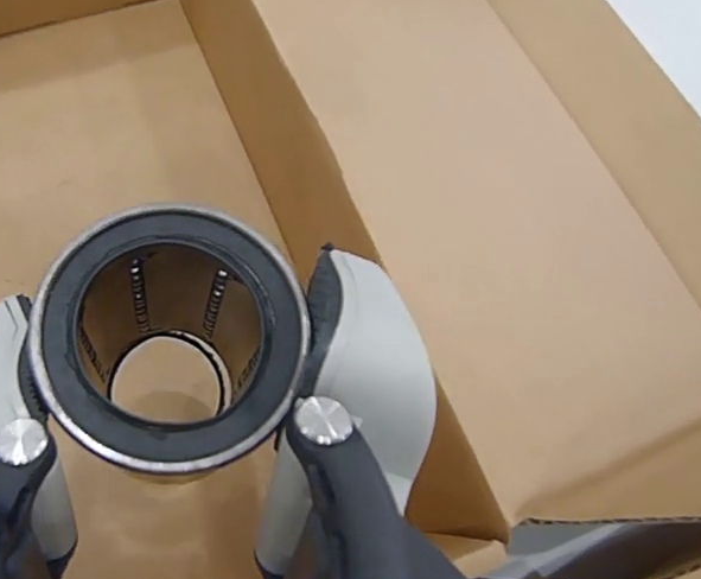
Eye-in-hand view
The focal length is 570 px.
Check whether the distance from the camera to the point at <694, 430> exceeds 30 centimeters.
No
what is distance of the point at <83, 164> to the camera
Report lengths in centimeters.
26.0 centimeters
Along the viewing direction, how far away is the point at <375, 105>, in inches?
9.5 inches
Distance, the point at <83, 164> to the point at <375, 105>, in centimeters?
14.2 centimeters
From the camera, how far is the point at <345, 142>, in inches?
8.6 inches
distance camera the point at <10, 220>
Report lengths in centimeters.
24.0 centimeters
